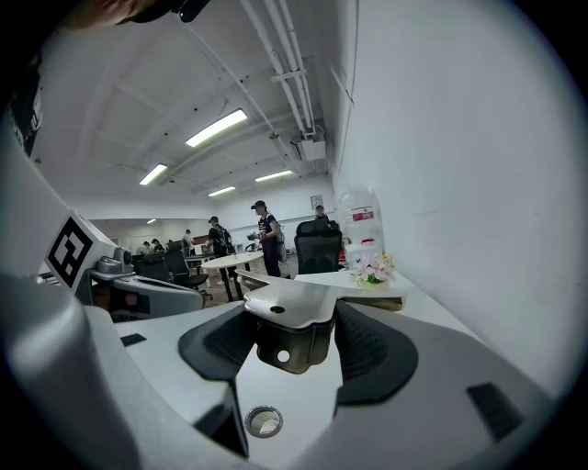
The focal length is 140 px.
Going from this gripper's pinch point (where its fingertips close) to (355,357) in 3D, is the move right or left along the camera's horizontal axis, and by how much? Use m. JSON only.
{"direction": "right", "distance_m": 0.046}

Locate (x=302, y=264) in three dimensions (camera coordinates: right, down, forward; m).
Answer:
(0.074, 0.330, 1.461)

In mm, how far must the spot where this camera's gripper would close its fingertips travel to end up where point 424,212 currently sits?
655

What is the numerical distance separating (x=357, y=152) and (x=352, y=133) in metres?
0.25

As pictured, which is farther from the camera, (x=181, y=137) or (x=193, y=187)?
(x=193, y=187)

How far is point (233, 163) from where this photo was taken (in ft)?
13.64

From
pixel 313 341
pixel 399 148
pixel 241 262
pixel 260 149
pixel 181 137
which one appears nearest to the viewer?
pixel 313 341

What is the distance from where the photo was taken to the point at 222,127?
1.74 meters

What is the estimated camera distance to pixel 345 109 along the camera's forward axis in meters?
1.17

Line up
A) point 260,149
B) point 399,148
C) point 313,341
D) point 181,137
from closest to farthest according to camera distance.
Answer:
1. point 313,341
2. point 399,148
3. point 181,137
4. point 260,149

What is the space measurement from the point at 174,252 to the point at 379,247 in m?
3.16

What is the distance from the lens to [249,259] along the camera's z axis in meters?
1.91

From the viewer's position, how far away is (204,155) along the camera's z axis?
10.628ft

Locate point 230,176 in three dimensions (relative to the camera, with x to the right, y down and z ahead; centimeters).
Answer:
(-256.3, -224.5, 490.3)

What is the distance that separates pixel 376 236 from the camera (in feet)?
3.38

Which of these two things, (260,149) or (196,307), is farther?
(260,149)

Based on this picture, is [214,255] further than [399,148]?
Yes

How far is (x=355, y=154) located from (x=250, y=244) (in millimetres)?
5077

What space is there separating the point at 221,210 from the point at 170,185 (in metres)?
2.37

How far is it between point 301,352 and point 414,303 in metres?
0.53

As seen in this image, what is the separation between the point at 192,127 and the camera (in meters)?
2.01

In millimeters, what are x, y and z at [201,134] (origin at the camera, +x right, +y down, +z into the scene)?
(-1571, -1666, 1755)

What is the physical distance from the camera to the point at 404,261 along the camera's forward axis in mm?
665

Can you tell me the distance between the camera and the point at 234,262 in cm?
175.3

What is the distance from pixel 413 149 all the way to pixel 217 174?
5.72 metres

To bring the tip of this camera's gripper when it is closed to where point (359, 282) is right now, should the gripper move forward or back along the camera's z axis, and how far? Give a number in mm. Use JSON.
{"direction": "forward", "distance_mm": 390}

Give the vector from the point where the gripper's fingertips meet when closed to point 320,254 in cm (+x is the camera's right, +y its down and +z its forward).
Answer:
(25.2, 15.6, 127.0)
